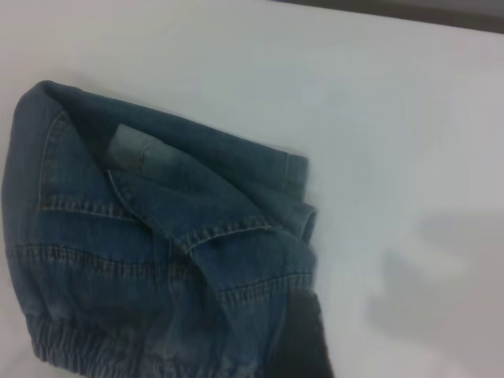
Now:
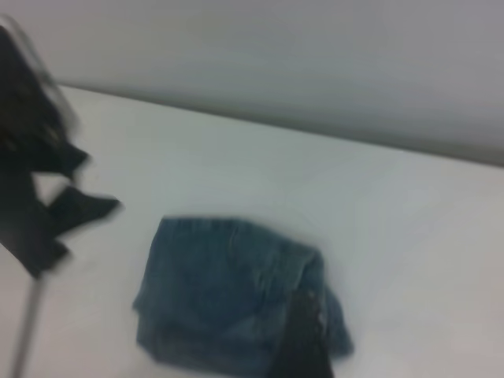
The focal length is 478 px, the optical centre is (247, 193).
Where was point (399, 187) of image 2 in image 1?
[312, 75]
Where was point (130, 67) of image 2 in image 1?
out of view
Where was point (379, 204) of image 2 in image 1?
[282, 108]
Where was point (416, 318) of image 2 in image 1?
[337, 289]
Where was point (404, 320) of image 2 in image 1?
[319, 292]
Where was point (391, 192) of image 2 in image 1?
[300, 86]
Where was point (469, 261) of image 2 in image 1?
[417, 194]
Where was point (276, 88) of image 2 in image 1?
out of view
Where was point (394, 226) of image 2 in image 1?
[305, 143]
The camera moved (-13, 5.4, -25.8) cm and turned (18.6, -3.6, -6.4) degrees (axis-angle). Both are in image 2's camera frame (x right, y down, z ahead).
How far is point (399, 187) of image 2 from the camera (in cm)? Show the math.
In image 1: (312, 75)
Lens distortion: small
With the camera's turn undone = (312, 75) rotated by (-18.6, 3.6, 6.4) degrees = (345, 241)
Shift in x = 345 - 399 = -54 px
Pixels from centre = 345 - 247 = 98 px
Depth = (focal length · move right - pixels from centre · move ahead) / shift = (478 · (-13) - 98 · (-25.8)) / (-54) = (-6214 - (-2528.4)) / (-54) = -3685.6 / (-54) = 68.3 cm
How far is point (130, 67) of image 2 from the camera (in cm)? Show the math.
In image 1: out of view, so can't triangulate
Estimated depth ≈ 84.4 cm
